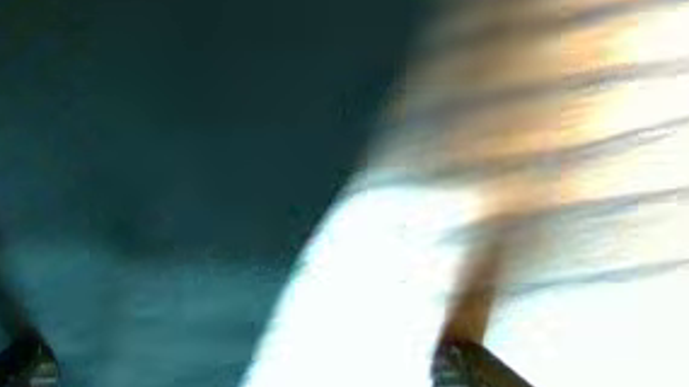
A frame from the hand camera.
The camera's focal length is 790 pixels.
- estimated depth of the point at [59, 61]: 6.5 centimeters
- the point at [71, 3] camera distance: 6.2 centimeters
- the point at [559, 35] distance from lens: 7.1 centimeters
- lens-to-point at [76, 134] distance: 7.0 centimeters
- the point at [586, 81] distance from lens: 7.5 centimeters
